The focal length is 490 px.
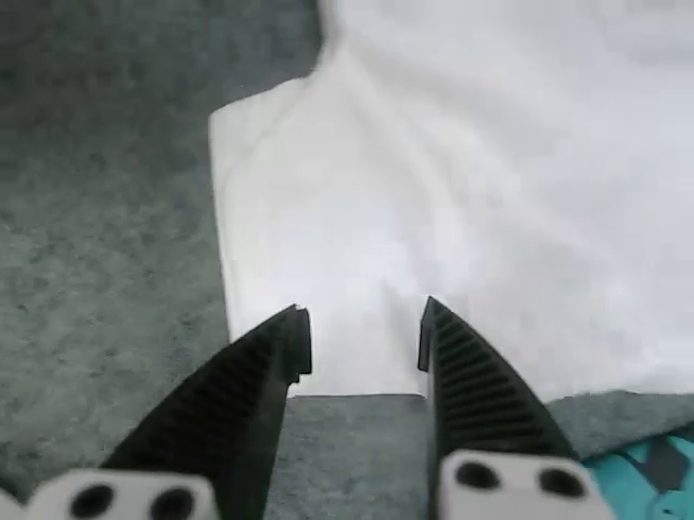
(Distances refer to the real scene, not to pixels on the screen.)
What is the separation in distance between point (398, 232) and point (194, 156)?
0.077 meters

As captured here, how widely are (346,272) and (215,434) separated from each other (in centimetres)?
10.7

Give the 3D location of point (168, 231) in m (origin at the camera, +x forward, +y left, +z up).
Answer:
(0.175, 0.061, 0.008)

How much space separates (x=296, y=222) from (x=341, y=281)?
1.16 inches

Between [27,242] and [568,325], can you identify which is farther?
[568,325]

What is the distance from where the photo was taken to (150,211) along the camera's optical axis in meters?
0.172

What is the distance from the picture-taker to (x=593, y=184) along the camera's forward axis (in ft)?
0.612

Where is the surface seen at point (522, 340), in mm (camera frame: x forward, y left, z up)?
(210, -77, -37)

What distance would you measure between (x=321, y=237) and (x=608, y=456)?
167mm

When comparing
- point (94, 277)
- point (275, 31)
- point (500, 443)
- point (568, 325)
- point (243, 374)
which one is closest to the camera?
point (500, 443)

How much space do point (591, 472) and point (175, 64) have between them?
236mm

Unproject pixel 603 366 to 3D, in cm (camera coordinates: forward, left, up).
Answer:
(22.0, -11.7, -5.0)

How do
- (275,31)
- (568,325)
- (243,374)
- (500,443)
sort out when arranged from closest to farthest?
1. (500,443)
2. (243,374)
3. (275,31)
4. (568,325)

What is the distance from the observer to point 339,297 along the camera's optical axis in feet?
0.632

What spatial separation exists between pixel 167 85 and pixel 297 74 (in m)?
0.041

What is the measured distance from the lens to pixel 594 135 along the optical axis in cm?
17.9

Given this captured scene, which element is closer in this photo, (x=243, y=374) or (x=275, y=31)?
(x=243, y=374)

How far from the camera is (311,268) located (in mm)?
186

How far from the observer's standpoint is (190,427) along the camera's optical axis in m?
0.089

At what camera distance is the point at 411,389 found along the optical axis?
0.213 meters

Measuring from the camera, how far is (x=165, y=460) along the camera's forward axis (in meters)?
0.081

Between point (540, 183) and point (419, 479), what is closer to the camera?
point (540, 183)

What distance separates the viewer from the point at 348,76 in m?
0.162
